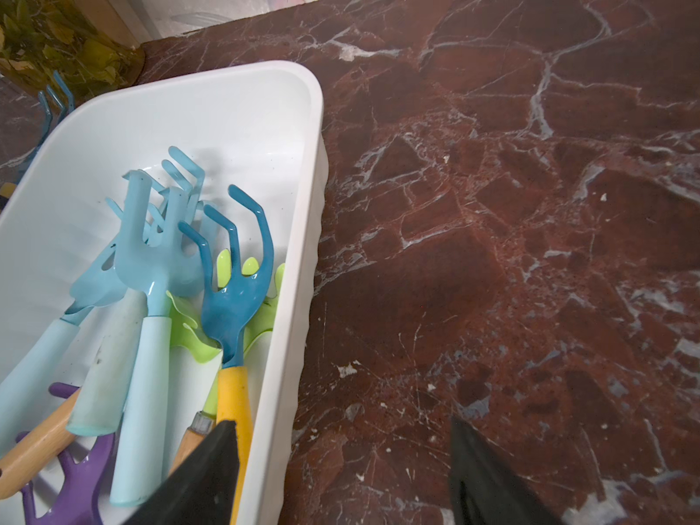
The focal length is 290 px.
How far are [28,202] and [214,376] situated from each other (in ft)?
0.657

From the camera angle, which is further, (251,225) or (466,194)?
(251,225)

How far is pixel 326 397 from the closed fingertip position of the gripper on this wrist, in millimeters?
96

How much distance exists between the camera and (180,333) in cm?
20.1

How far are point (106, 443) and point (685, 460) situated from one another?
12.89 inches

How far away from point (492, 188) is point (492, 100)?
8.0 cm

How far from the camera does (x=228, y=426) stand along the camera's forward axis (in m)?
0.089

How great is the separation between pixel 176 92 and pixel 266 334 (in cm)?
19.3

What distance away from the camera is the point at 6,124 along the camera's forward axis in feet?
1.404

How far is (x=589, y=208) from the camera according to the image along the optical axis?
0.197 metres

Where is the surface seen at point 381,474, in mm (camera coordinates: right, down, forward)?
(17, 110, 164)

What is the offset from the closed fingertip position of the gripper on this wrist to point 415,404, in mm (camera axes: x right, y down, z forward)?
(41, 27, 80)

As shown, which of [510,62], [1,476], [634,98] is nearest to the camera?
[1,476]

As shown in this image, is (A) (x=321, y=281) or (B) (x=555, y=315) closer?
(B) (x=555, y=315)

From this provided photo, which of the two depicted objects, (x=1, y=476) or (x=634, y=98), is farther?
(x=634, y=98)

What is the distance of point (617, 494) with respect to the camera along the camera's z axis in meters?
0.143

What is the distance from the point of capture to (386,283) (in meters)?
0.206

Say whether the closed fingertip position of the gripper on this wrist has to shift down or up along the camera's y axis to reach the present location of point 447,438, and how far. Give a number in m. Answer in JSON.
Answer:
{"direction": "down", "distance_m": 0.040}

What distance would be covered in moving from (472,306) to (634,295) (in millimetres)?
86

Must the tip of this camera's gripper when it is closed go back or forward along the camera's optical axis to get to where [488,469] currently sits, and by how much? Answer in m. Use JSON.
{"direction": "back", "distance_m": 0.023}

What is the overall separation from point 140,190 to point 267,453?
0.613ft

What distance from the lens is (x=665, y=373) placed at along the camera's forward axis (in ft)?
0.515

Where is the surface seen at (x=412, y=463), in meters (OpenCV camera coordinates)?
(0.034, 0.104, 0.164)

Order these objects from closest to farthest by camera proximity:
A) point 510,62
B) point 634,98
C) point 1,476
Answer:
point 1,476 < point 634,98 < point 510,62

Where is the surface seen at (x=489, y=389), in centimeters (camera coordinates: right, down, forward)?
(7.9, 6.7, 17.0)

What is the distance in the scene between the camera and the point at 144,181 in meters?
0.208

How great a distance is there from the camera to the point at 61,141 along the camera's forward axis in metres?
0.243
